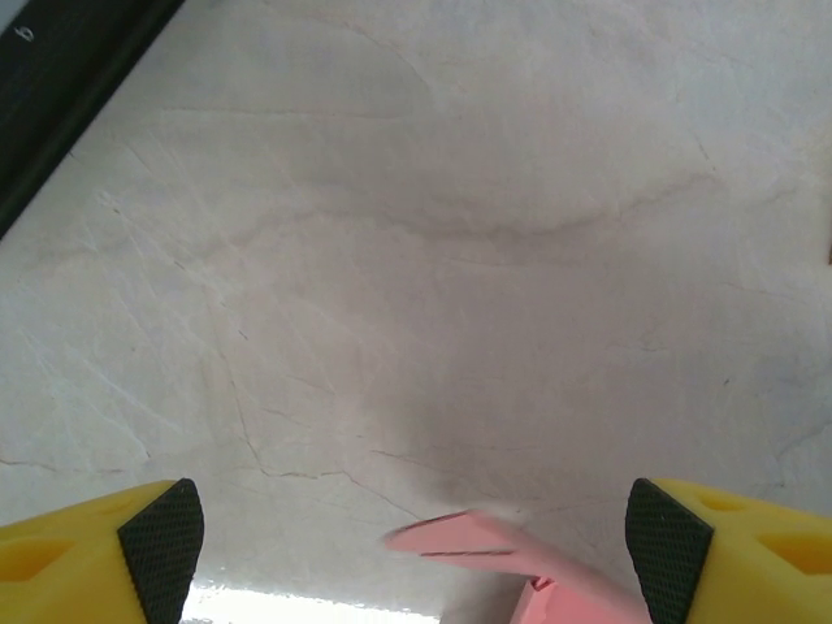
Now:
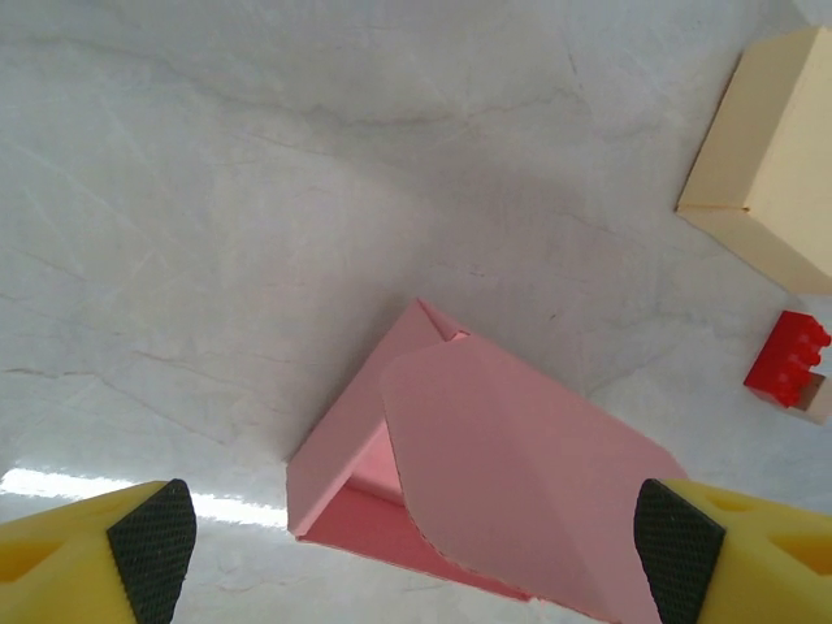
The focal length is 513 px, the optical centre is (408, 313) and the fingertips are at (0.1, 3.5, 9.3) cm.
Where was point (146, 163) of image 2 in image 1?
[374, 293]
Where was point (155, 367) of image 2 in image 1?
[389, 463]
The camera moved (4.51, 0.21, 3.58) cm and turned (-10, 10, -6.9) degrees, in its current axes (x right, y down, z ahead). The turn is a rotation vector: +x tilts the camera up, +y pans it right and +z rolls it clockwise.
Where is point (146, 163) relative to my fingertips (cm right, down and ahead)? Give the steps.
In image 1: (374, 293)
Lens distortion: small
Corrected for the turn = (374, 293) rotated by (10, -10, 6.9) degrees = (289, 190)
Shift in x = 289 - 146 = 143 px
Pixels from centre = 289 - 408 = -119 px
Depth = (focal length × move right - pixels from centre × move ahead) / shift = (513 × 4.51 - (-119) × 3.58) / 143 = (2313.63 - (-426.02)) / 143 = 2739.65 / 143 = 19.2 cm
Right of the camera = (x - centre x) × depth / focal length = (146 - 408) × 19.2 / 513 = -9.8 cm
Down from the camera = (y - centre y) × depth / focal length = (163 - 313) × 19.2 / 513 = -5.6 cm
From the fingertips = (right, down, depth) - fingertips = (-9.8, -5.6, 19.2) - (0.1, 3.5, 9.3) = (-9.9, -9.1, 9.9) cm
Between the fingers? no
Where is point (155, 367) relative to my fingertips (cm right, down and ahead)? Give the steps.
In image 1: (389, 463)
Lens distortion: small
Corrected for the turn = (389, 463) rotated by (10, -10, 6.9) degrees = (288, 363)
Shift in x = 288 - 155 = 133 px
Pixels from centre = 288 - 408 = -120 px
Depth = (focal length × move right - pixels from centre × move ahead) / shift = (513 × 4.51 - (-120) × 3.58) / 133 = (2313.63 - (-429.6)) / 133 = 2743.23 / 133 = 20.6 cm
Right of the camera = (x - centre x) × depth / focal length = (155 - 408) × 20.6 / 513 = -10.2 cm
Down from the camera = (y - centre y) × depth / focal length = (367 - 313) × 20.6 / 513 = 2.2 cm
From the fingertips = (right, down, depth) - fingertips = (-10.2, 2.2, 20.6) - (0.1, 3.5, 9.3) = (-10.3, -1.3, 11.3) cm
Between the fingers? no
